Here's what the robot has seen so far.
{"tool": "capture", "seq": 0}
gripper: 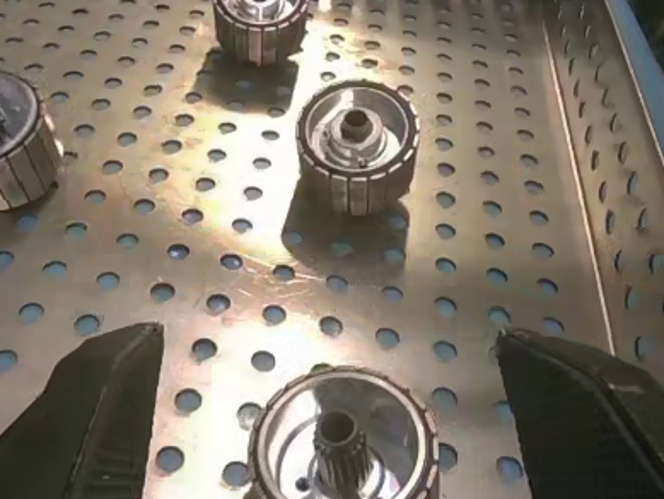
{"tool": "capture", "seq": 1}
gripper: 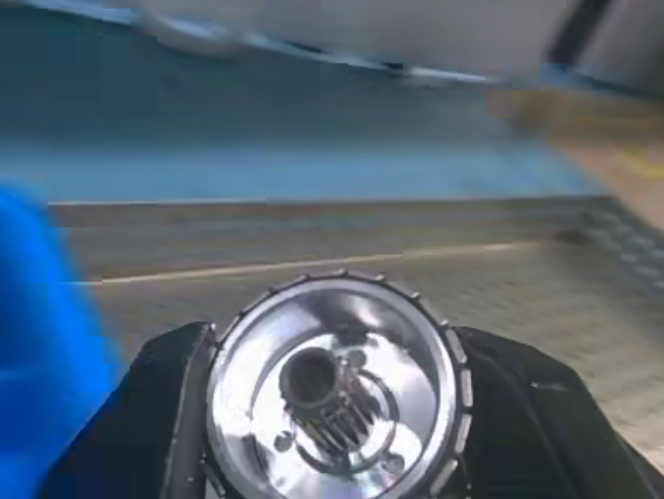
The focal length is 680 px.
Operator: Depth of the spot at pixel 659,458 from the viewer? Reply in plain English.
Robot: Seen from the camera, the spot at pixel 659,458 lies at a depth of 32.2 cm.
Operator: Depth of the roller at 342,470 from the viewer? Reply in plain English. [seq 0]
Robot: The distance between the lens and the roller at 342,470 is 12.1 cm.
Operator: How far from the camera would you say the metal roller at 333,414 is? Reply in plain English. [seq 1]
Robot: The range from the camera to the metal roller at 333,414 is 9.2 cm.
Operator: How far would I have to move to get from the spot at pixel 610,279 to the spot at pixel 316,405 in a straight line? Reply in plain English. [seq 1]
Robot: Straight-line distance, the spot at pixel 610,279 to the spot at pixel 316,405: 42.0 cm.
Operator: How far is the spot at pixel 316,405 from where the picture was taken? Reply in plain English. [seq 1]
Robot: From the lens, the spot at pixel 316,405 is about 9.3 cm away.
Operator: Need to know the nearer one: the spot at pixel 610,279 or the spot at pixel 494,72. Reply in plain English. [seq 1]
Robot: Out of the spot at pixel 610,279 and the spot at pixel 494,72, closest to the camera is the spot at pixel 610,279.
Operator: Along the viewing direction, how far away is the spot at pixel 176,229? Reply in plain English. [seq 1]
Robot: The spot at pixel 176,229 appears at a camera distance of 29.6 cm.
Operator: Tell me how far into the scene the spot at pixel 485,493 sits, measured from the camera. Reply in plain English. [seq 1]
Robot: The spot at pixel 485,493 is at a depth of 8.7 cm.
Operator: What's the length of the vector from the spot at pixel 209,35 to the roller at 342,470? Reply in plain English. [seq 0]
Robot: Going straight from the spot at pixel 209,35 to the roller at 342,470 covers 19.8 cm.
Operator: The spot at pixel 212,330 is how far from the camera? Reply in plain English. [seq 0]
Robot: Looking through the camera, the spot at pixel 212,330 is about 16.6 cm away.
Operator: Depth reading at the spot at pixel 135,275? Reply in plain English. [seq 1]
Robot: The camera is separated from the spot at pixel 135,275 by 29.3 cm.
